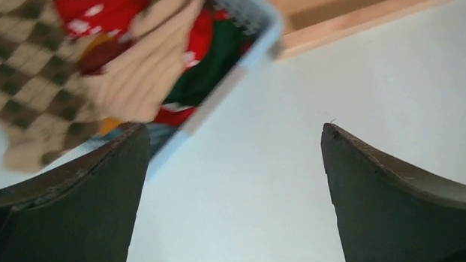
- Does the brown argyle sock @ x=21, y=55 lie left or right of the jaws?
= left
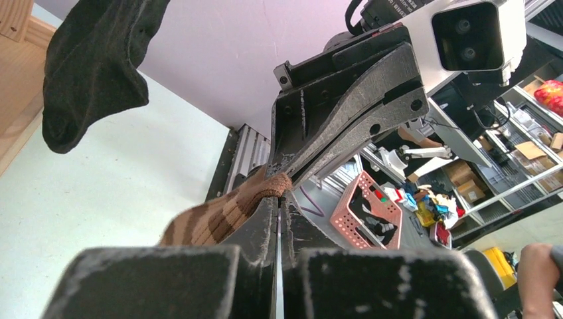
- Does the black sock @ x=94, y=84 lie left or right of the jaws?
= left
